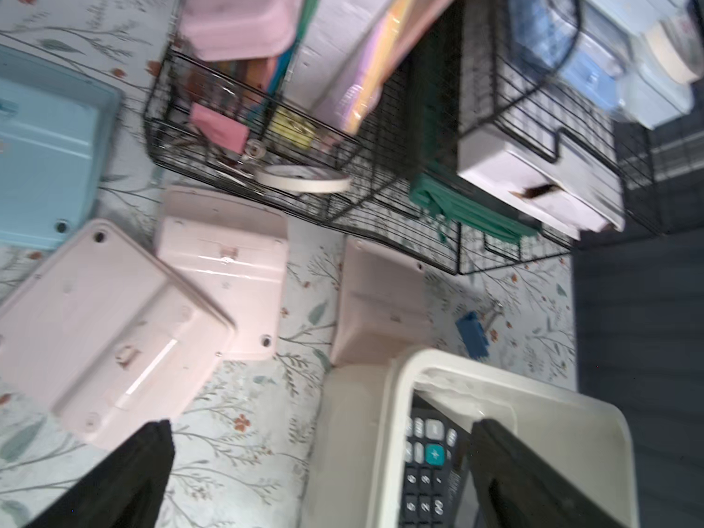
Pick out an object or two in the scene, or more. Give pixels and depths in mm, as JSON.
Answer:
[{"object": "face-down pink calculators", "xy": [101, 332], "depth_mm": 207}]

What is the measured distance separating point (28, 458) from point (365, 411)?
9.39 inches

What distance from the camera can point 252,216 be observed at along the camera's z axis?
0.296 meters

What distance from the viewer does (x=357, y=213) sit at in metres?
0.388

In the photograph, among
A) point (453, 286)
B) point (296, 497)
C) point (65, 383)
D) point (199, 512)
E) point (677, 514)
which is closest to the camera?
point (65, 383)

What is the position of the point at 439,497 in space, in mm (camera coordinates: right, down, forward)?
(85, 217, 329)

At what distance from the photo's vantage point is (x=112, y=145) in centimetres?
25.3

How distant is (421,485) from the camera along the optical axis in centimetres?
31.9

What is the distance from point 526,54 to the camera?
21.7 cm

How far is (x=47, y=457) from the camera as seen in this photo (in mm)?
202

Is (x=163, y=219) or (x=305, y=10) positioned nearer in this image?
(x=305, y=10)

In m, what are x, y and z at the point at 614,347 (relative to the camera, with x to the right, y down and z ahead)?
(0.455, 0.136, 0.611)

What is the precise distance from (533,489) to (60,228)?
0.995 feet

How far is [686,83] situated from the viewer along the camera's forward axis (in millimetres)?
279

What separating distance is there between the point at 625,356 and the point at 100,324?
29.88 inches

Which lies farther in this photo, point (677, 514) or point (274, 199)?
point (677, 514)

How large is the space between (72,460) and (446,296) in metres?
0.418

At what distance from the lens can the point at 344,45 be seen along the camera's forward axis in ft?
0.802
